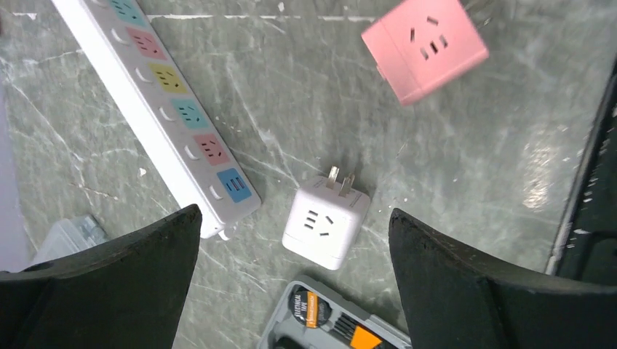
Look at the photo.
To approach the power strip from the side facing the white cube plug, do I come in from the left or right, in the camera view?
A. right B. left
A
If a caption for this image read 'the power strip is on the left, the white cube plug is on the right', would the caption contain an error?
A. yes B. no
B
